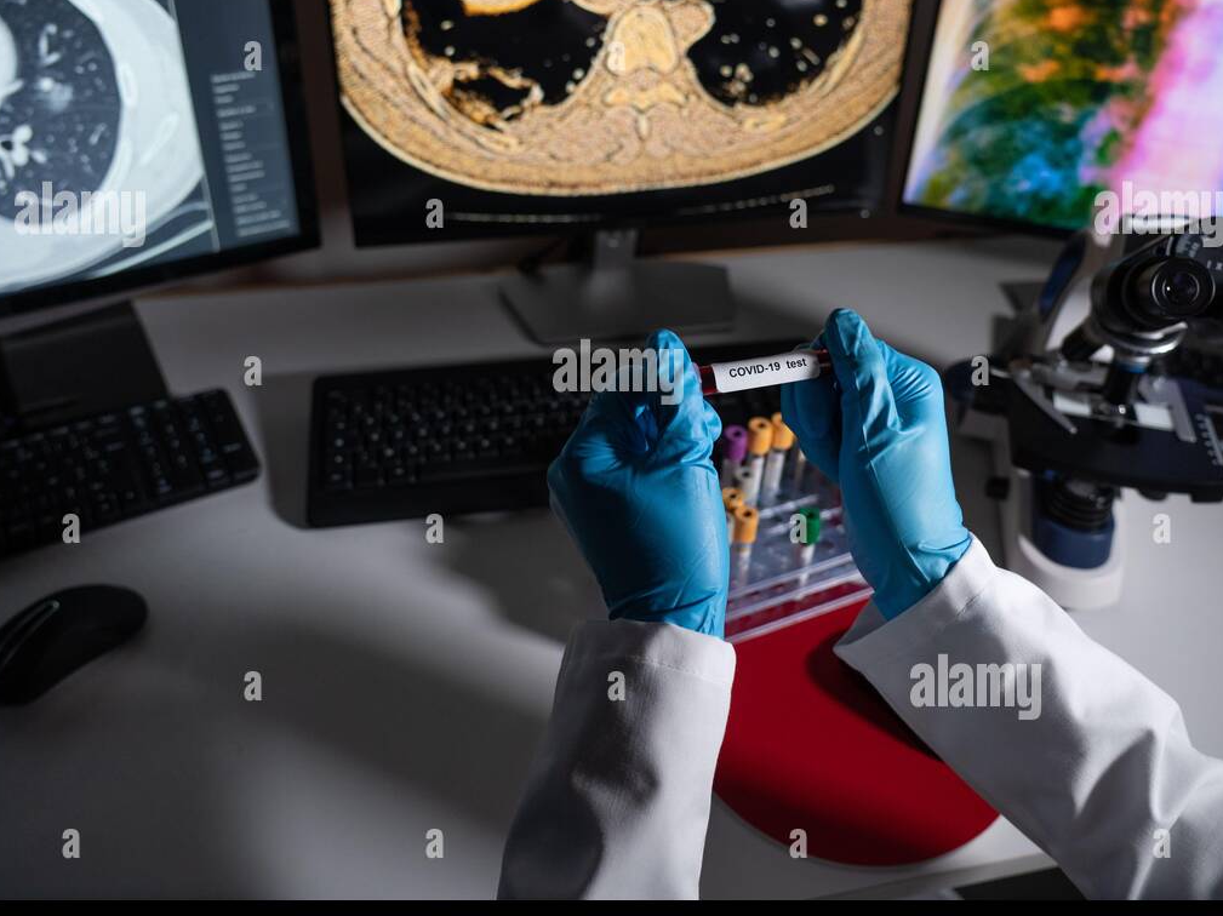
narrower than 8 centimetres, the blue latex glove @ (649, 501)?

Nope.

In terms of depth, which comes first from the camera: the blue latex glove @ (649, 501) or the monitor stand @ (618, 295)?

The blue latex glove is nearer the lens.

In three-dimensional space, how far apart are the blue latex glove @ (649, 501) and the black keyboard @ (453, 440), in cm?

roughly 24.8 centimetres

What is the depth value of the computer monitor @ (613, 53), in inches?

Maybe 47.3 inches.

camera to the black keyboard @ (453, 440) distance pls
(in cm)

Estimated at 115.7 centimetres.

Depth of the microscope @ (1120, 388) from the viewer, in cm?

I'd estimate 108.7 centimetres.

